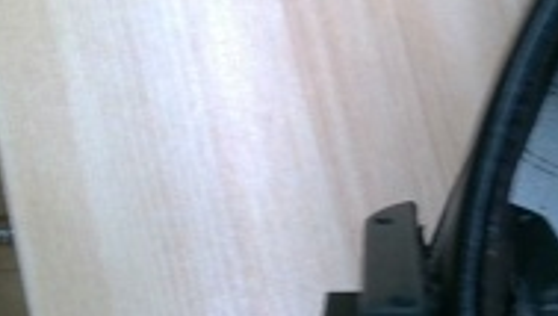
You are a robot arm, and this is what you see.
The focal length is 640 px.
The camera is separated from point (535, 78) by 7.4 centimetres.
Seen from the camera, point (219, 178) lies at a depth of 17.6 centimetres.
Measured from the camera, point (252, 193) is 17.3 centimetres away.
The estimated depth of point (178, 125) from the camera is 18.2 centimetres.
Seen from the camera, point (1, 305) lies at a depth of 21.4 centimetres.
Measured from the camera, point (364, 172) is 16.6 centimetres away.
